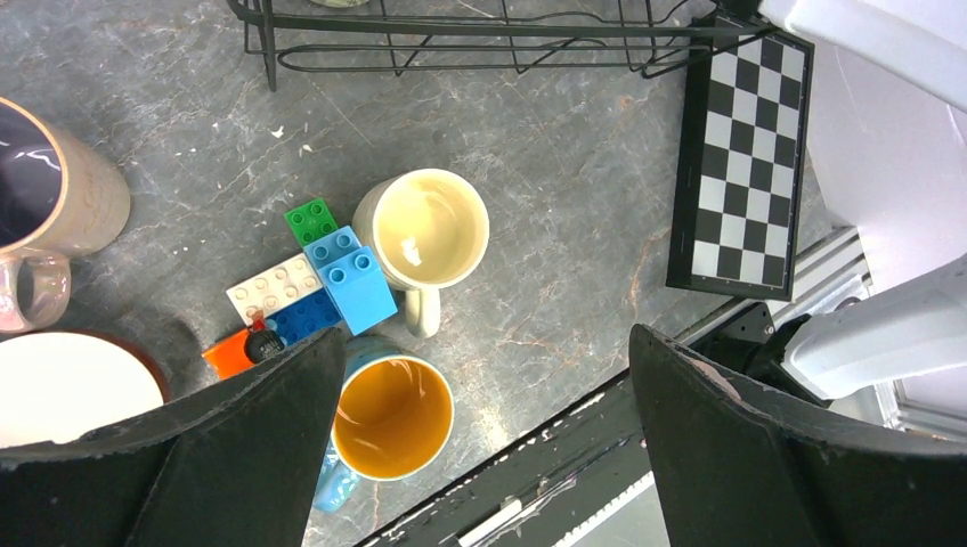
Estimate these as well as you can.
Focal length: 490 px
Operator: Would moving the green toy block at x=310, y=221 left or right bring it to the horizontal centre of the image?
Options: left | right
Robot: right
Operator: If the gripper stays perfectly still, does the cream ceramic mug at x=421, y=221 have to move to the right to line up with it?
Options: Yes | No
Robot: Yes
Operator: Suppose the gripper extends 100 mm forward. Do the fingertips end up beyond the point level with the green toy block at x=310, y=221?
Options: Yes | No
Robot: No
